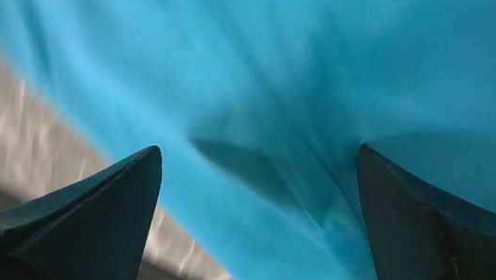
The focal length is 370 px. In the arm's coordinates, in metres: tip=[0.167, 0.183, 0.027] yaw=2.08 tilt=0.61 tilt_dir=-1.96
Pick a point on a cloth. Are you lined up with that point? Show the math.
Cloth: pixel (339, 26)
Spot straight below the gripper: (271, 140)
Offset right in the picture ~ 0.026 m
Offset up in the picture ~ 0.051 m
Picture right, in the arm's axes = (cos(yaw), sin(yaw)) = (cos(2.08), sin(2.08)) = (-0.487, 0.873)
Picture up, in the arm's axes = (-sin(yaw), cos(yaw)) = (-0.873, -0.487)
Move = offset right * picture right + offset up * picture up = 0.026 * (-0.487, 0.873) + 0.051 * (-0.873, -0.487) = (-0.057, -0.002) m
Goal = tip + move = (0.167, 0.183) + (-0.057, -0.002) = (0.110, 0.181) m
Length of the move = sqrt((-0.057)**2 + (-0.002)**2) = 0.057 m
Lined up (within 0.02 m)? 0.057 >= 0.02, so no
